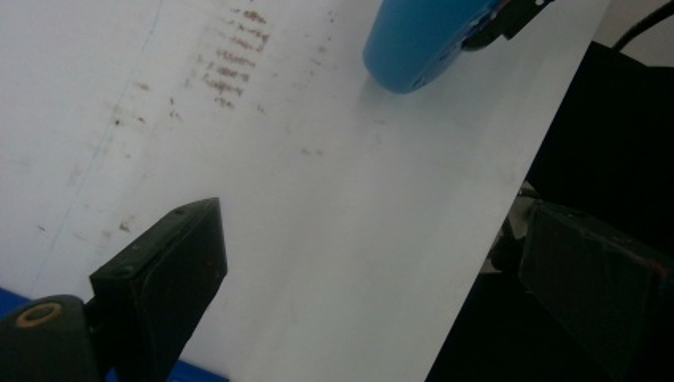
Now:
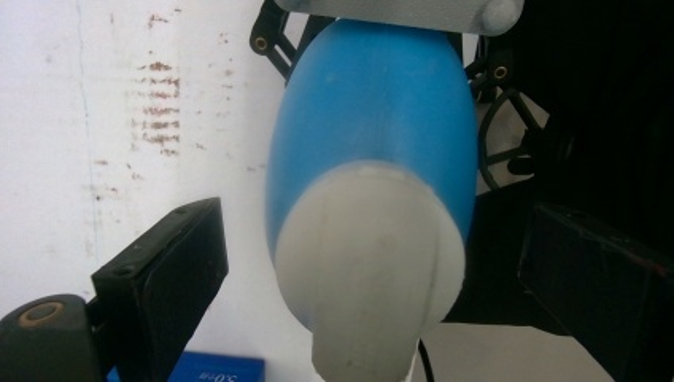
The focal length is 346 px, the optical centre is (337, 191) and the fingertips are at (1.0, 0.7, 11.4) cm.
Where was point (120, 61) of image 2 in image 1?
out of view
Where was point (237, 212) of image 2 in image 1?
[273, 193]
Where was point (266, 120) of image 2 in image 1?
[342, 108]
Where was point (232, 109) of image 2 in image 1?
[312, 84]
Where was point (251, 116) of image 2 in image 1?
[328, 99]
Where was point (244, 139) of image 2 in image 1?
[311, 118]
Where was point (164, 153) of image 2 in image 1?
[218, 102]
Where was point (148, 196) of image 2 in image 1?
[178, 140]
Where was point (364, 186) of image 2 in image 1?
out of view
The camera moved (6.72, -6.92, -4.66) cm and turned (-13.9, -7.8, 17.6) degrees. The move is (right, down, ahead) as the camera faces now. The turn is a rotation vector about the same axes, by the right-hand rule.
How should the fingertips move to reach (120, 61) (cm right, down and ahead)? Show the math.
Match in image 1: out of view, so can't triangulate
Depth ~ 27.4 cm
Right of the camera ~ -17.4 cm
Down from the camera ~ -10.5 cm
Offset = (right, down, depth) - fingertips = (-17.4, -10.5, 27.4) - (1.0, 0.7, 11.4) = (-18.4, -11.2, 16.0) cm
Is that point where the fingertips would close? no
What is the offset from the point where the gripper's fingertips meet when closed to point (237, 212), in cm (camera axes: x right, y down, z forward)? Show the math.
Match in image 1: (273, 193)
Lens distortion: small
Corrected for the turn = (273, 193) rotated by (13.9, 7.8, -17.6) degrees = (310, 122)
Disparity in y = 122 - 212 = -90 px
Pixels from centre = 122 - 191 = -69 px
Depth = (focal length * move down - pixels from centre * move ahead) / disparity = (346 * (-6.92) - (-69) * (-4.66)) / (-90) = (-2394.32 - 321.54) / (-90) = -2715.86 / (-90) = 30.2 cm
Right of the camera = (x - centre x) * depth / focal length = (237 - 337) * 30.2 / 346 = -8.7 cm
Down from the camera = (y - centre y) * depth / focal length = (212 - 191) * 30.2 / 346 = 1.8 cm
Offset = (right, down, depth) - fingertips = (-8.7, 1.8, 30.2) - (1.0, 0.7, 11.4) = (-9.7, 1.1, 18.8) cm
Is that point where the fingertips would close? no
